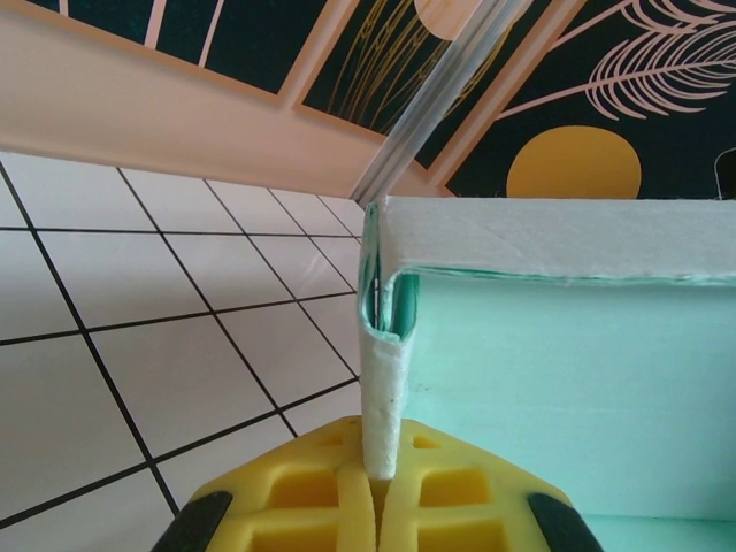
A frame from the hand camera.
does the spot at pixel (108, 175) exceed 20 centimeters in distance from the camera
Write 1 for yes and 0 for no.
1
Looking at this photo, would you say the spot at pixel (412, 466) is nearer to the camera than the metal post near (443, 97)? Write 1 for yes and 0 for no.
1
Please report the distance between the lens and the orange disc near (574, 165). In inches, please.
about 25.1 inches
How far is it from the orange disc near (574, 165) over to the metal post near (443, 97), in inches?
about 9.1 inches
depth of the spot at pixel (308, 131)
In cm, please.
about 63.3 centimeters
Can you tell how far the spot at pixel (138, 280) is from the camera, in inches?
about 13.9 inches
